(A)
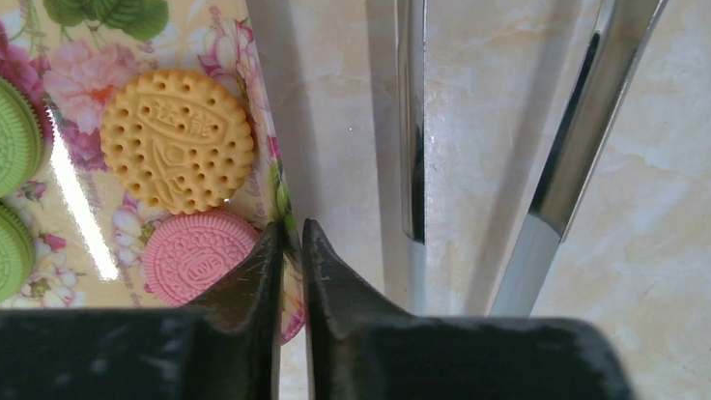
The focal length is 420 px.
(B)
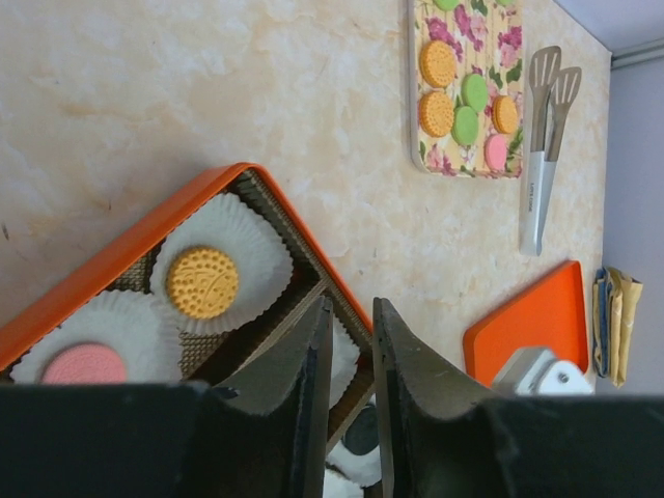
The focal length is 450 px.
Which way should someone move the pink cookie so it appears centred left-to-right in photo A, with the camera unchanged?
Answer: right
